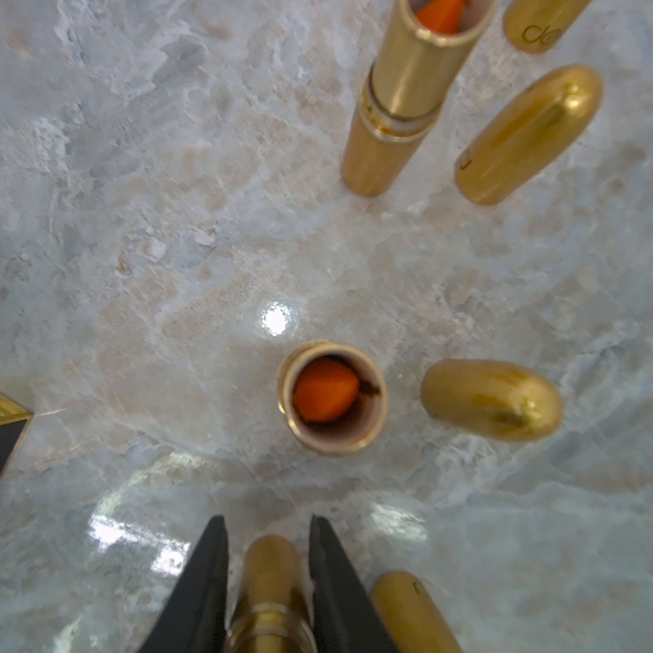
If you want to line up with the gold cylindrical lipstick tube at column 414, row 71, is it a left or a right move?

Right.

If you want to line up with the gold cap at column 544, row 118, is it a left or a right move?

Right.

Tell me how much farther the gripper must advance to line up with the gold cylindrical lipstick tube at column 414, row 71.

2.1 cm.

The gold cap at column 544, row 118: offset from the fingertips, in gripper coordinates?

6.4 cm to the right; 9.0 cm up; 3.7 cm forward.

